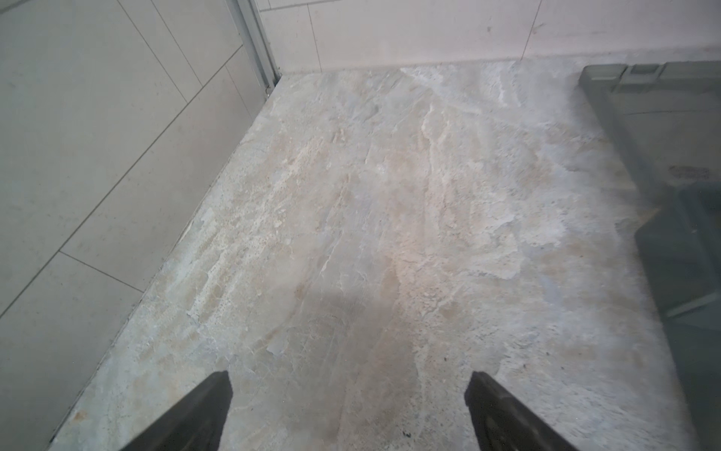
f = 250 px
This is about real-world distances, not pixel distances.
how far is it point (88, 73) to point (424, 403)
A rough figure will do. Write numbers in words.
thirty-seven centimetres
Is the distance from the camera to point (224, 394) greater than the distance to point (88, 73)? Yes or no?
no
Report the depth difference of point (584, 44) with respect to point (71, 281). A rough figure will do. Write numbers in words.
twelve centimetres
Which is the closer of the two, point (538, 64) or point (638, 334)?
point (638, 334)
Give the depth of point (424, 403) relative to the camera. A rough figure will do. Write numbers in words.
sixteen centimetres
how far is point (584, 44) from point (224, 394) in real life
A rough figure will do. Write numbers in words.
fifty-one centimetres
